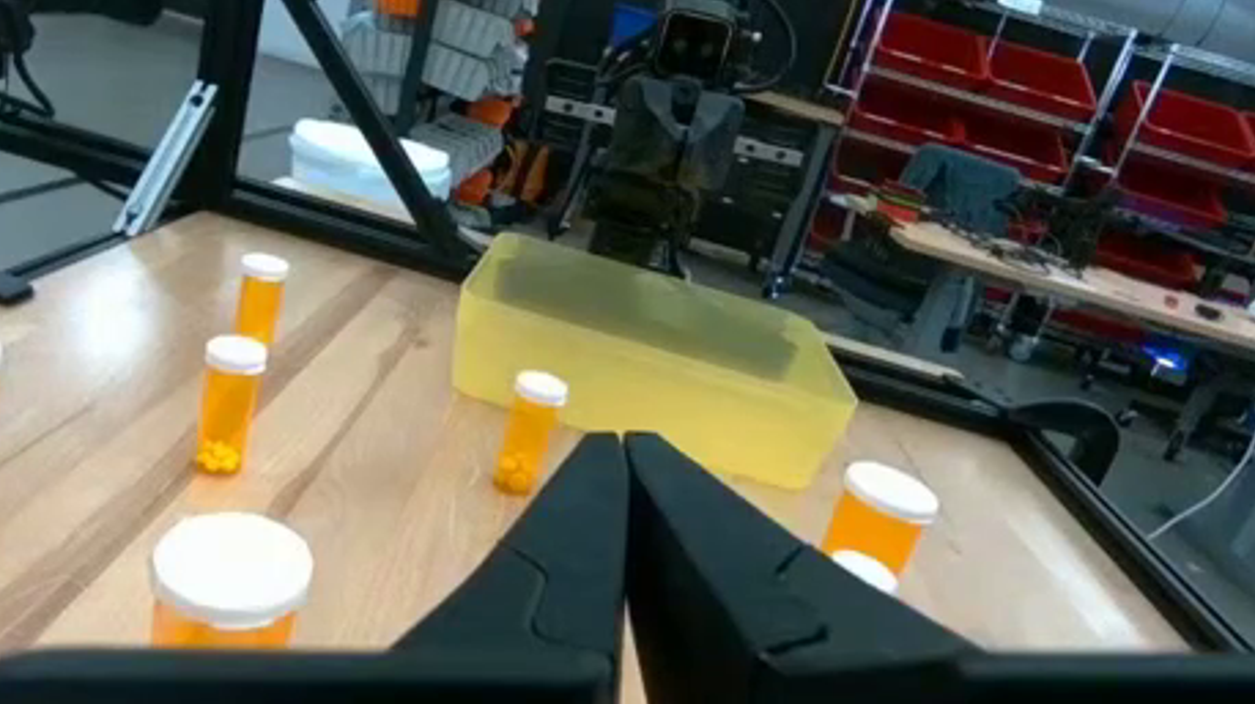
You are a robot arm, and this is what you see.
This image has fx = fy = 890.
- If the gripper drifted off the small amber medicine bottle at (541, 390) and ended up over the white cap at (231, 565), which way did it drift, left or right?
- Left.
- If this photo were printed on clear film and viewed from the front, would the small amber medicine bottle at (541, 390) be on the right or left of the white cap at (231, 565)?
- Right.
